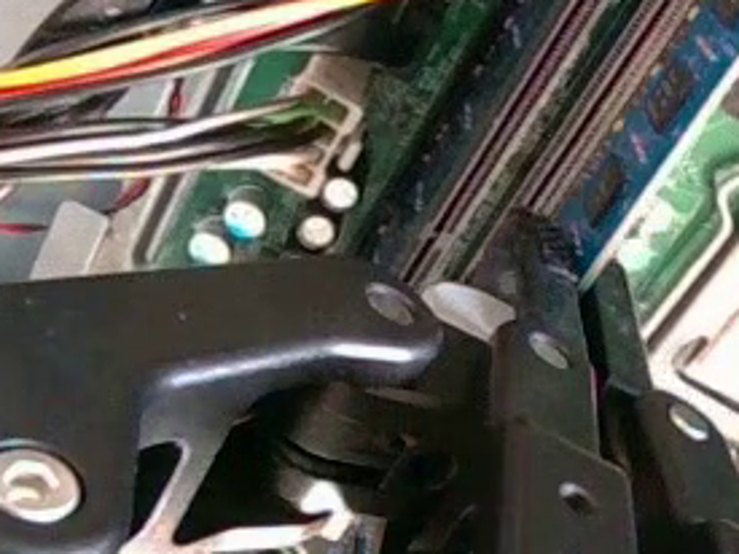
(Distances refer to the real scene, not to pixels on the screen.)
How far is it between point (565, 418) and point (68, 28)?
0.270ft

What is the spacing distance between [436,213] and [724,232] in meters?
0.06

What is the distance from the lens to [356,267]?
0.12m

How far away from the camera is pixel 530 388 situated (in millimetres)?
112

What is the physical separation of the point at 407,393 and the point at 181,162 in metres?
0.06

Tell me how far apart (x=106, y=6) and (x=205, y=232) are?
0.07 metres

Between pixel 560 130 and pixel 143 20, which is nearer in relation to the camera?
pixel 143 20

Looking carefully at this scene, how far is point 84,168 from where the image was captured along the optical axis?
153 millimetres

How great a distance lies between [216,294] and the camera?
4.07 inches

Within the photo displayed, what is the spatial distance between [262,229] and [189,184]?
0.68 inches

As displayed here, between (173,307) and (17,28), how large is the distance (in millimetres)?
135

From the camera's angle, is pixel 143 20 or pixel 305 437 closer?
pixel 305 437

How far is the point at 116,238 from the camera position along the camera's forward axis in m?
0.23

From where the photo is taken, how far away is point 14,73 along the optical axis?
0.14 metres

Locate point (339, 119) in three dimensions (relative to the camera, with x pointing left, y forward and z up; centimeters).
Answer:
(0.4, 17.6, 2.5)

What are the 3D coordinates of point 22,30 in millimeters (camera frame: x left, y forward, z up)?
(66, 214, 46)

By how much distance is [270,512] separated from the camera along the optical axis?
11.0 centimetres

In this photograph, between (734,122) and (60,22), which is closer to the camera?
(60,22)

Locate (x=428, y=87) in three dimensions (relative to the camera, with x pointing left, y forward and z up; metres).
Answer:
(-0.011, 0.193, 0.033)

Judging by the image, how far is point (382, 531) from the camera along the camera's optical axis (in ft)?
0.37

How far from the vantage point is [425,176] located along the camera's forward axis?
0.19 meters

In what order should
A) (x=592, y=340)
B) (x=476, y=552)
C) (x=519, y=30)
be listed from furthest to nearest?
(x=519, y=30)
(x=592, y=340)
(x=476, y=552)

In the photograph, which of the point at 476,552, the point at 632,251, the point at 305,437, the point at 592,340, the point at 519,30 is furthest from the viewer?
the point at 632,251
